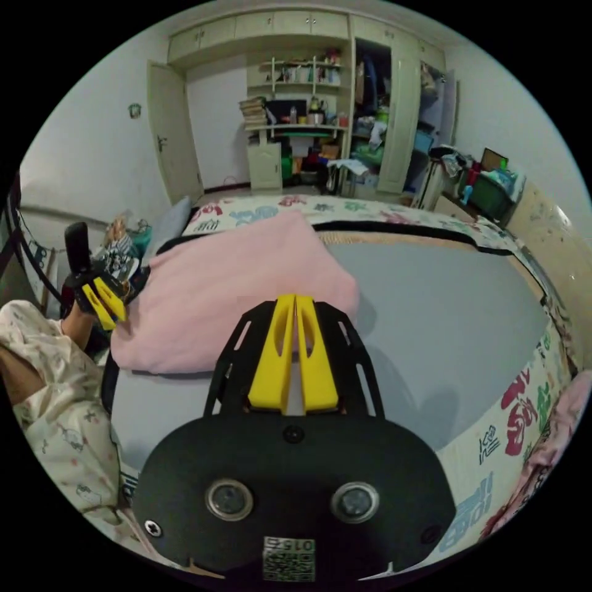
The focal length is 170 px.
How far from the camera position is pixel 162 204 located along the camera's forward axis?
180.6 centimetres

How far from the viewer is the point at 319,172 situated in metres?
2.441

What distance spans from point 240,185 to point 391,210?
10.321 ft

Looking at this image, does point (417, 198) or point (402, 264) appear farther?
point (417, 198)

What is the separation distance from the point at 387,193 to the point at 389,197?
0.071 m

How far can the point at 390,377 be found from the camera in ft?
0.825

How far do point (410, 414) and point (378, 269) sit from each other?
1.154 feet

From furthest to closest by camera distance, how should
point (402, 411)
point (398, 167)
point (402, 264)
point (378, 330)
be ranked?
1. point (398, 167)
2. point (402, 264)
3. point (378, 330)
4. point (402, 411)

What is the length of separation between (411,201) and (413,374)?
3.230 m

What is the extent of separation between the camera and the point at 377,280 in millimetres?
403

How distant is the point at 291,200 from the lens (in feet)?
2.662

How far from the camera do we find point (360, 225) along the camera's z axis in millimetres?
589

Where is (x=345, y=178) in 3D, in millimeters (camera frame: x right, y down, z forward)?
(763, -1856, 2242)

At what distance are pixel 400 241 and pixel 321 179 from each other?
2.560 metres

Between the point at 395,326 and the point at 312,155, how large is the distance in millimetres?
3041

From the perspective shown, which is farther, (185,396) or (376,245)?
(376,245)

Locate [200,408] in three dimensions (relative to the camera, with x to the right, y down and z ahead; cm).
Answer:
(-14.9, 17.1, 21.4)

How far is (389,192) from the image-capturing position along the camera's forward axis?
2.367 metres

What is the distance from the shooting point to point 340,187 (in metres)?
2.292

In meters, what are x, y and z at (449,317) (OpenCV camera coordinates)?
(0.380, 0.047, 0.325)

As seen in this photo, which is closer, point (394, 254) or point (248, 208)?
point (394, 254)

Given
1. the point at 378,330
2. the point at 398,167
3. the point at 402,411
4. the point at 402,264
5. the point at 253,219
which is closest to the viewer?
the point at 402,411

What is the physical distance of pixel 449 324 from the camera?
12.29 inches
